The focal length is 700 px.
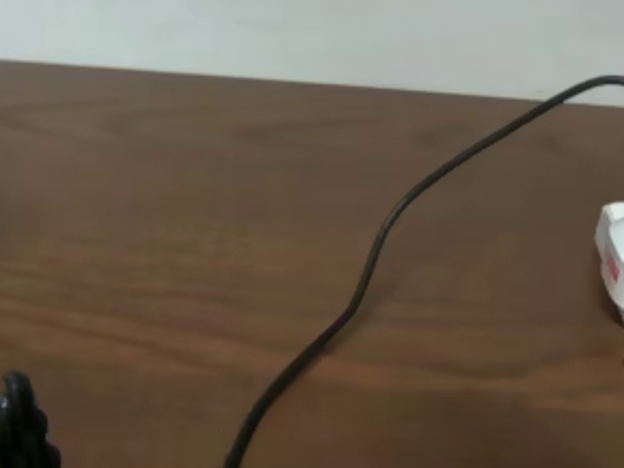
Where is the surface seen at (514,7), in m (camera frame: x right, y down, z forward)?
(0.168, -0.187, 0.553)

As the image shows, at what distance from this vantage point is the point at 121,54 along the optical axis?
0.626 meters

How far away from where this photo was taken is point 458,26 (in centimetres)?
56.8

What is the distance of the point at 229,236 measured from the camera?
1.400 feet

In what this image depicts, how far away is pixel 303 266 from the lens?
40.1 centimetres

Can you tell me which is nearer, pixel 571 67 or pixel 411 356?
pixel 411 356

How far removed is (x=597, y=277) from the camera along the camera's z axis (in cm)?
38.8

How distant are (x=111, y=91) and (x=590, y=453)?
0.474 m

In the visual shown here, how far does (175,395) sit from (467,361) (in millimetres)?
136

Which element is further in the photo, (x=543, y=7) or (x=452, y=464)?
(x=543, y=7)

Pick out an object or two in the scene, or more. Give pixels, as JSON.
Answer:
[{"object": "cable", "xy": [277, 387]}]

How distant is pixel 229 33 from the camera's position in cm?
59.8

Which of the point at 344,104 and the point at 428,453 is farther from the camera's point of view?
the point at 344,104

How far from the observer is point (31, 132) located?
0.543 m

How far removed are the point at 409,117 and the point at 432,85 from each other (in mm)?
63

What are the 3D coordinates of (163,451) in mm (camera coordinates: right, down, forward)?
(-60, 89, 301)

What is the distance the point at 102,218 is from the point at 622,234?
0.302m

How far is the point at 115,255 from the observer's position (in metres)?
0.413
